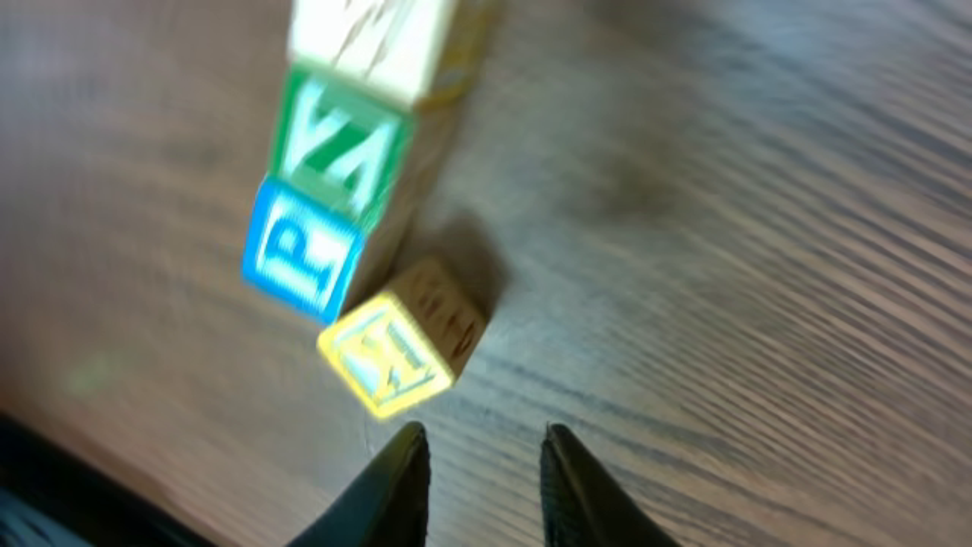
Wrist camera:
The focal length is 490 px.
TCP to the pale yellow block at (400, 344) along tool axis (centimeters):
3
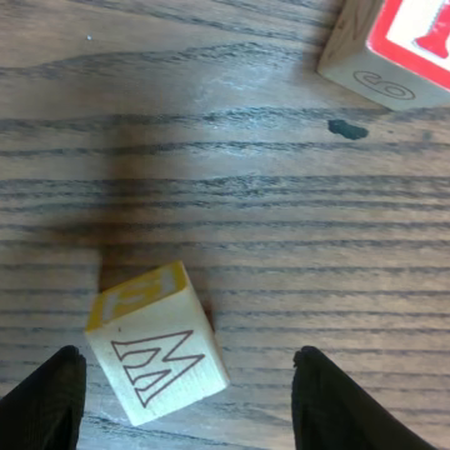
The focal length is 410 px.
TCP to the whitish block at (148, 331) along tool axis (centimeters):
1
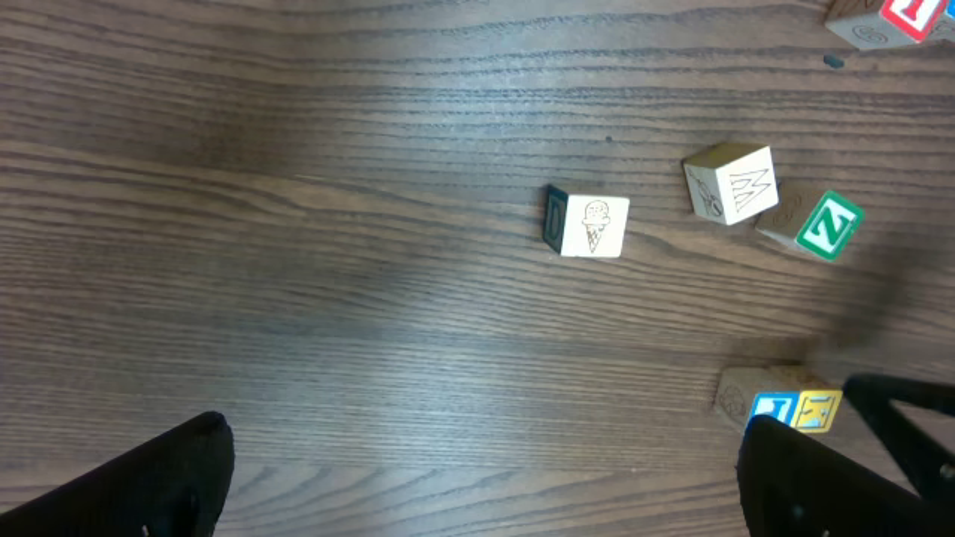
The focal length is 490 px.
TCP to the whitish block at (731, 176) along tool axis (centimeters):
16
